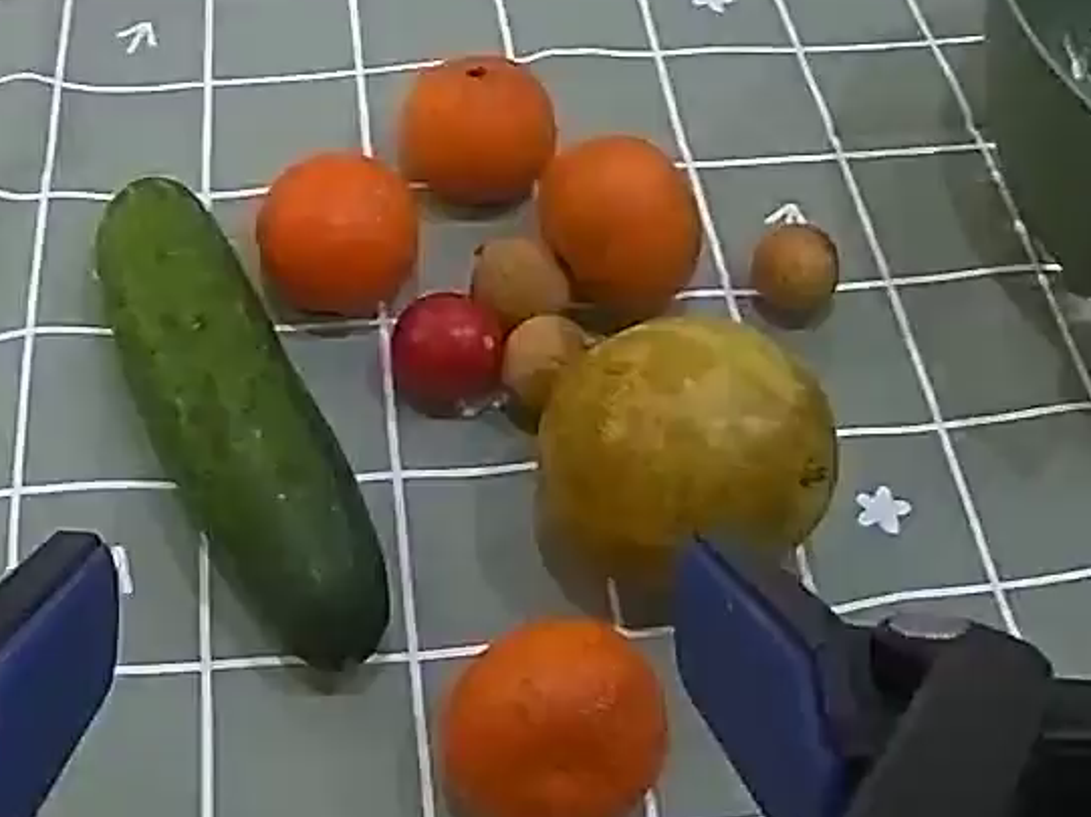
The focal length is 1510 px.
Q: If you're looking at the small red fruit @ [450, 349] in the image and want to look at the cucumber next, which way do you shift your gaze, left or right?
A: left
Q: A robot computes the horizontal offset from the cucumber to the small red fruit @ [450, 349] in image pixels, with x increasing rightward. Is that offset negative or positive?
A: positive
